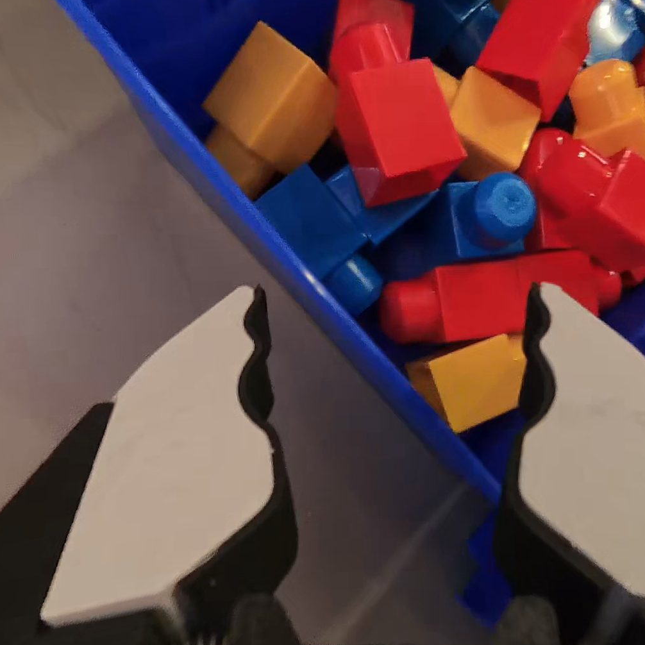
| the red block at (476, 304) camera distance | 207 mm |
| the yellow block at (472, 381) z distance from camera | 205 mm |
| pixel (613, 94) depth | 206 mm |
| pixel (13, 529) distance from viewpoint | 74 mm |
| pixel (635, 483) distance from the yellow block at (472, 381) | 138 mm |
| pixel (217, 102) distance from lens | 198 mm |
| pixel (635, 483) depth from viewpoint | 68 mm |
